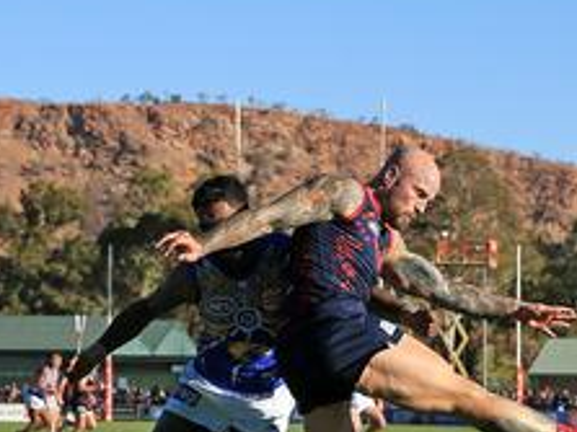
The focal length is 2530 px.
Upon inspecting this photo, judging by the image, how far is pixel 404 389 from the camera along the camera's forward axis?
10418mm

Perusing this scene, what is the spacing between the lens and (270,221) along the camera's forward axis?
10119 millimetres

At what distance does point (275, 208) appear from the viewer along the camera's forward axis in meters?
10.2

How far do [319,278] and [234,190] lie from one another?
79 centimetres

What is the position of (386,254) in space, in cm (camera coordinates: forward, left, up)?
(1100, -43, -17)

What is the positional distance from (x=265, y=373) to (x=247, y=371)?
8 cm

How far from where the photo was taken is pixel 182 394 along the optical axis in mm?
11078

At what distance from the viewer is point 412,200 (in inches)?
423

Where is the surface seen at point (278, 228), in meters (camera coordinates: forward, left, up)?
(10.24, 0.04, -0.05)

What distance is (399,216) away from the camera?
10895 mm

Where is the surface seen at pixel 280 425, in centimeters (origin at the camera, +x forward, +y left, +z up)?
(1107, 3, -92)

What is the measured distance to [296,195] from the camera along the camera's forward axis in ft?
34.0

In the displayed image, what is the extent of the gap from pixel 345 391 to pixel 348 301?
378 millimetres

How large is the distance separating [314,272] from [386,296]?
2.22 ft

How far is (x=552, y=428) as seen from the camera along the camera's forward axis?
10541 millimetres

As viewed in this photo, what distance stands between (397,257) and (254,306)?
67 cm

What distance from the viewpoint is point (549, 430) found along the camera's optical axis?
413 inches

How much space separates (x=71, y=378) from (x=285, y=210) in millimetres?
1968
